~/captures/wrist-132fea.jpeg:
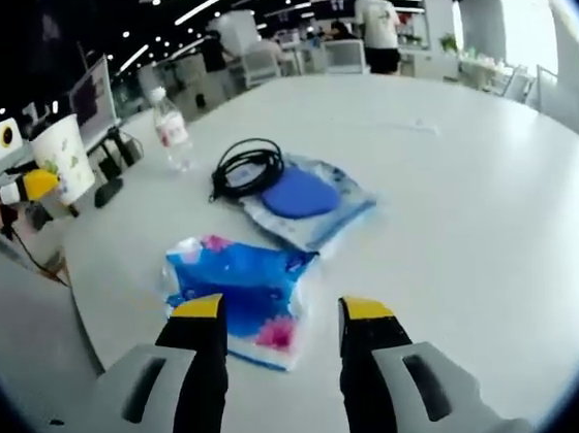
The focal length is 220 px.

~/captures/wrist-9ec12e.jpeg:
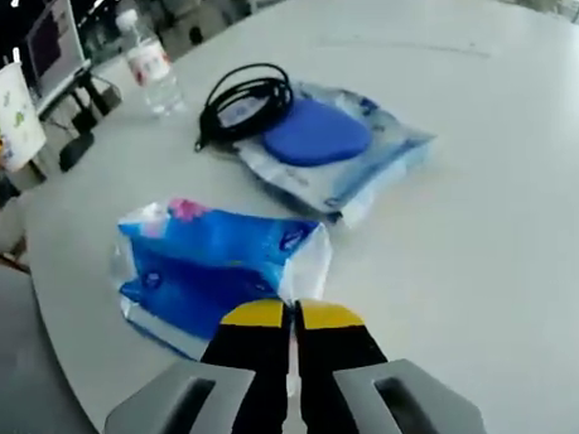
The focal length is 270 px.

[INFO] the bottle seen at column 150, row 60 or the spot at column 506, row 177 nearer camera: the spot at column 506, row 177
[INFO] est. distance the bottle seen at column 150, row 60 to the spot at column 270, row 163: 258 millimeters
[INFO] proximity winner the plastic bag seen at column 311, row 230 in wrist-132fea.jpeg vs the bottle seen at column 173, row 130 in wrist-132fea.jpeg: the plastic bag
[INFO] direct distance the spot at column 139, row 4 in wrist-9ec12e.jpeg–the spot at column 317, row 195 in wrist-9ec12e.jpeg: 5617 millimeters
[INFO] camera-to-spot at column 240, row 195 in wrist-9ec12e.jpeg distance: 212 millimeters
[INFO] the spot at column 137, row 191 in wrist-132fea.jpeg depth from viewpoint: 388 millimeters
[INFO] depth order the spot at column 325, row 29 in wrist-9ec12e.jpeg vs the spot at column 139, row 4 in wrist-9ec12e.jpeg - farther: the spot at column 139, row 4 in wrist-9ec12e.jpeg
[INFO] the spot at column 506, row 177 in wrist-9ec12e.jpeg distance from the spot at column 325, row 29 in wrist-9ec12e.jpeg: 454 millimeters
